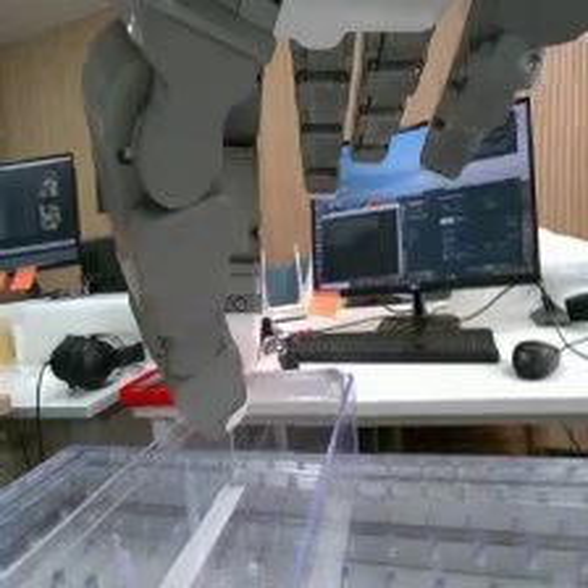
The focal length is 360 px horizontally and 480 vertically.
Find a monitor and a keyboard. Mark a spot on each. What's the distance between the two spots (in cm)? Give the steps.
Monitor: pixel (395, 224), depth ≈ 92.1 cm
Keyboard: pixel (473, 345), depth ≈ 70.0 cm
Gap across the image ≈ 23.0 cm
Depth gap = 92.1 - 70.0 = 22.1 cm
Straight-line distance = √(gap across the image² + depth gap²) = √(23.0² + 22.1²) = 31.9 cm
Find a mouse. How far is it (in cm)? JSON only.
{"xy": [531, 360], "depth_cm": 56.7}
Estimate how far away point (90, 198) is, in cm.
320.4
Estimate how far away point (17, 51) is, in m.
3.35
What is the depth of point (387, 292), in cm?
92.4
